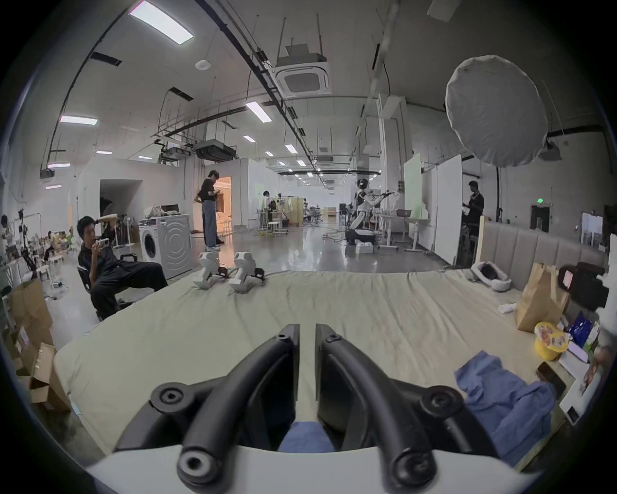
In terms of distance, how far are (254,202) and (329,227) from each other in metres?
3.15

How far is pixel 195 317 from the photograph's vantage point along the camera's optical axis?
56.6 cm

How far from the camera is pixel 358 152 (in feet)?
21.75

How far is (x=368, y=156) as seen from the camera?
654.7cm

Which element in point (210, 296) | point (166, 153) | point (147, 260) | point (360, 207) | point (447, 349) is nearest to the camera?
point (447, 349)

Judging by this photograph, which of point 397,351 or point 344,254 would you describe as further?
point 344,254

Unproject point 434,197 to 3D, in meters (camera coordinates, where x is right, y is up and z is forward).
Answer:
(2.547, 1.012, 3.052)

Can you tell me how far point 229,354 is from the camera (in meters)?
0.41

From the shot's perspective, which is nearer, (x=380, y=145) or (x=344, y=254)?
(x=344, y=254)

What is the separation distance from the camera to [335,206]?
7.06 m

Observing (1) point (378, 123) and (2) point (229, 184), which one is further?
(2) point (229, 184)

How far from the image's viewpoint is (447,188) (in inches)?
97.65

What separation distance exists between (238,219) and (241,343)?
717.4 centimetres

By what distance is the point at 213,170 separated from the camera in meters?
3.43

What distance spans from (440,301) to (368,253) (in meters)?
2.89

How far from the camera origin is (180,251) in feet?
7.07

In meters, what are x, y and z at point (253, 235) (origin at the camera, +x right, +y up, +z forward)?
(-1.802, 0.413, 5.787)

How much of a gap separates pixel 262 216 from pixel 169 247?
4881 mm

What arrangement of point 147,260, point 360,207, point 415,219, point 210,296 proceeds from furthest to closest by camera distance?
1. point 360,207
2. point 415,219
3. point 147,260
4. point 210,296

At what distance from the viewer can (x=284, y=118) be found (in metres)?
4.40

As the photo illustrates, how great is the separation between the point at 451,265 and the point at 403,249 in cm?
145.2

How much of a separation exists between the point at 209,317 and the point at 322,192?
7.04m

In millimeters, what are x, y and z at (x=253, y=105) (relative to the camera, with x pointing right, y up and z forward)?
(-1297, 3353, 3319)
